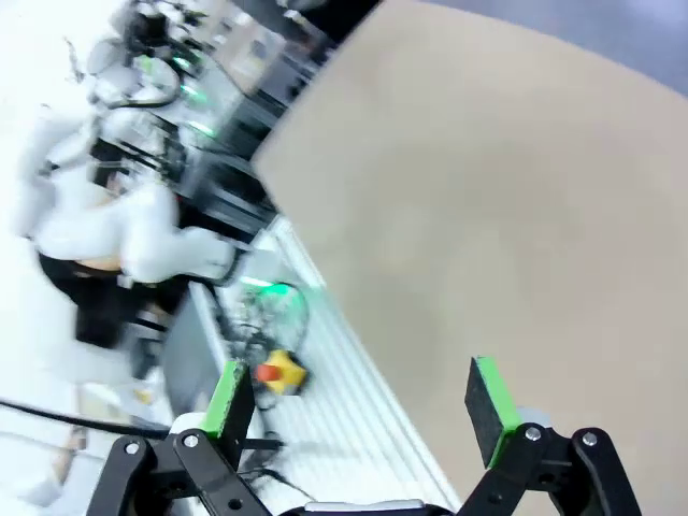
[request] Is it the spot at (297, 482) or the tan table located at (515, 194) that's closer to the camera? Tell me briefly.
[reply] The tan table located at (515, 194), it seems.
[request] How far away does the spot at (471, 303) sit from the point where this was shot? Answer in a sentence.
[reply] That's 49.2 cm.
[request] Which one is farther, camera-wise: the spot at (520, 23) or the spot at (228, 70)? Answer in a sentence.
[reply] I'd go with the spot at (228, 70).
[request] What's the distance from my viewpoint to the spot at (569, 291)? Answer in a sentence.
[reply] The depth is 40.7 cm.
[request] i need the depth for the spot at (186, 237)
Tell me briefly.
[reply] Around 83.6 cm.
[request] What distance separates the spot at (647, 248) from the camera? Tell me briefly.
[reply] Roughly 35.0 cm from the viewpoint.
